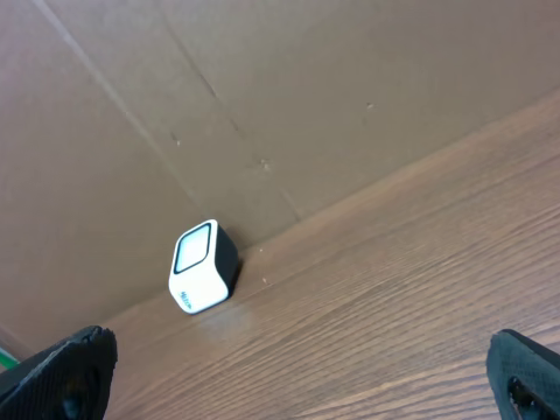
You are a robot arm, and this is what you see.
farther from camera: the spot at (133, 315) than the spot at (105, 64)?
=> yes
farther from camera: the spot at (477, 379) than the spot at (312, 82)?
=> no
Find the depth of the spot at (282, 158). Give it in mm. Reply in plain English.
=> Around 621 mm.
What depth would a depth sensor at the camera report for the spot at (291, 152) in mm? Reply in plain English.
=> The camera is 614 mm from the spot at (291, 152).
